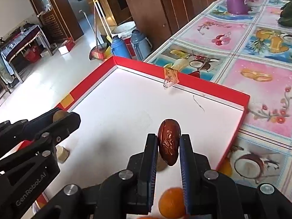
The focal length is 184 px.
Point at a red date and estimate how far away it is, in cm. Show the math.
Location: (168, 144)
Endpoints: (166, 163), (170, 119)
Size in pixels = √((170 - 166)² + (163 - 119)²) = 44 px
True size ≈ 3.0 cm
Depth = focal length · true size / size in pixels = 184 · 3.0 / 44 = 12.5 cm
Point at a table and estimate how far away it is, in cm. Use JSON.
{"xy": [274, 75], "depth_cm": 25.6}
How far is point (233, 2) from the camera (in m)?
0.439
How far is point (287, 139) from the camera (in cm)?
17.9
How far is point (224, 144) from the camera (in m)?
0.196
